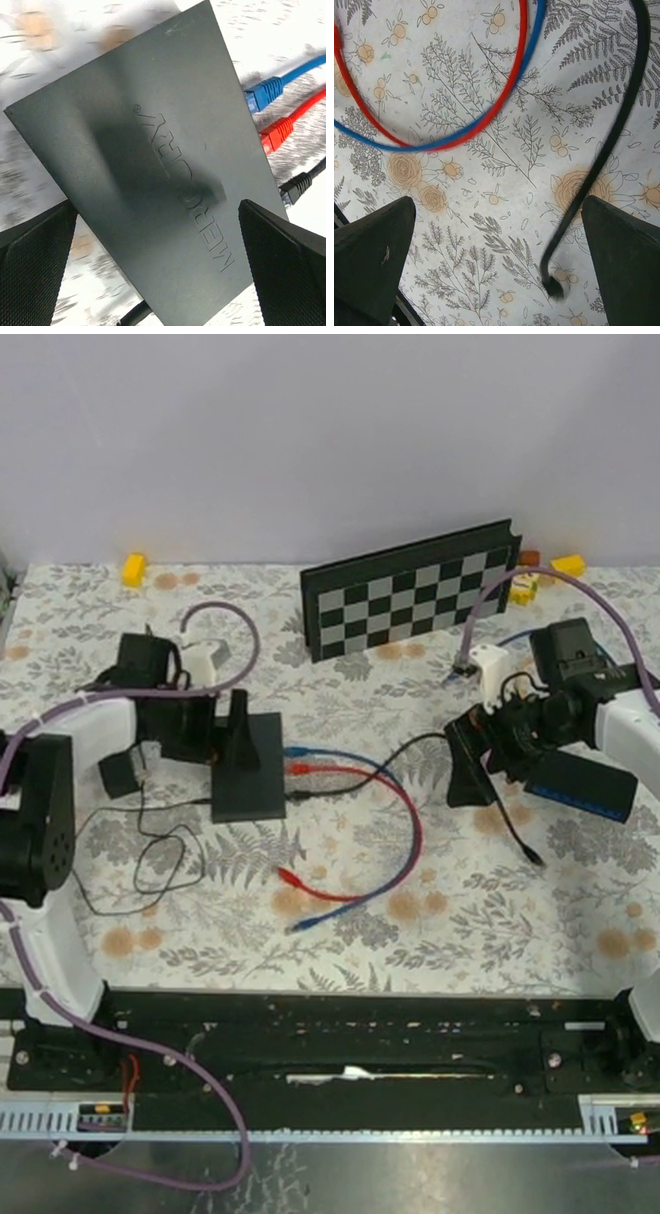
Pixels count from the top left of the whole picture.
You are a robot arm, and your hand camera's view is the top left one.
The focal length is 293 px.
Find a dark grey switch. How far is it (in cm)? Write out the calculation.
Pixel: (159, 177)
Edges: (88, 225), (256, 132)
Span in pixels = sqrt((256 - 88)^2 + (225 - 132)^2) = 192 px
Real span: about 9.7 cm
Depth = focal length * real span / span in pixels = 293 * 9.7 / 192 = 14.8 cm
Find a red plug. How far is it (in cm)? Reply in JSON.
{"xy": [279, 131], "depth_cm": 17.9}
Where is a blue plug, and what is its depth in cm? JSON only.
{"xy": [265, 91], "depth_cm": 17.0}
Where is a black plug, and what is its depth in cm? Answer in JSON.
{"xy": [296, 187], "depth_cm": 19.4}
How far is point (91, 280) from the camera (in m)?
0.166
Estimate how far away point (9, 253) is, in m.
0.083
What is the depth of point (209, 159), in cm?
14.7
